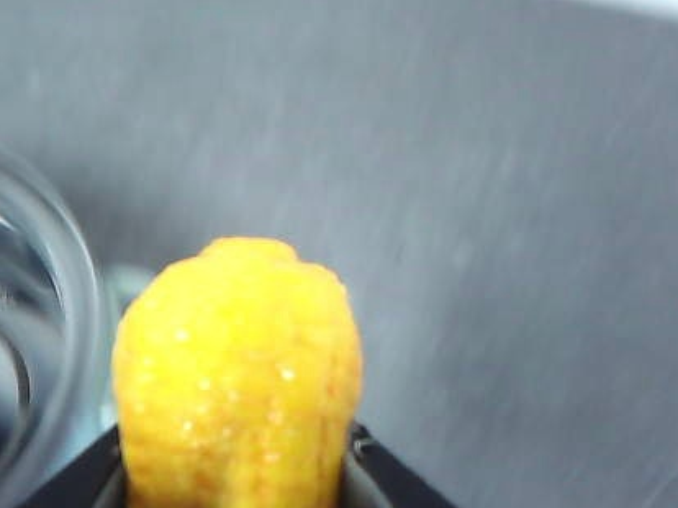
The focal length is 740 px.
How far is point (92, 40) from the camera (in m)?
0.58
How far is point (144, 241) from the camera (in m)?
0.49
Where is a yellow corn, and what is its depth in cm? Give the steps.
Position in the image: (238, 397)
Edges: (123, 464), (341, 464)
Apparent size = 341 - 123 = 218 px
Actual size ≈ 3.2 cm
Distance from the camera = focal length * actual size / apparent size = 740 * 3.2 / 218 = 10.9 cm
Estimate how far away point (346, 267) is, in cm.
48.2
